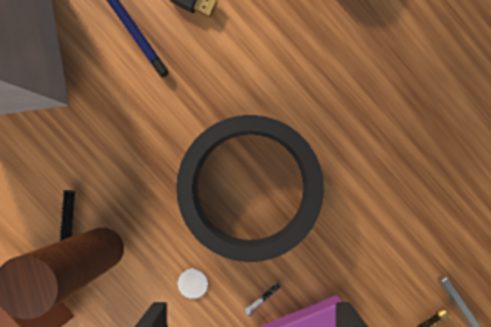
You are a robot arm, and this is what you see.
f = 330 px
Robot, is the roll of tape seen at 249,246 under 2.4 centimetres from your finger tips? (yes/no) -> no
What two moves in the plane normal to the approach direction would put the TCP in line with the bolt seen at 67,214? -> 12.9 centimetres left, 4.9 centimetres up
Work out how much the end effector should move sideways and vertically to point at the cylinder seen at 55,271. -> 9.5 centimetres left, 3.0 centimetres up
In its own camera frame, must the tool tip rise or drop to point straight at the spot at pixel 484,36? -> up
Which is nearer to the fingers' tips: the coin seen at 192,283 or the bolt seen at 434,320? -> the coin
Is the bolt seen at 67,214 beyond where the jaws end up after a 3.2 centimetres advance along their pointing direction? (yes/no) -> yes
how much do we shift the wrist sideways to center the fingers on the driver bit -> 14.8 centimetres right
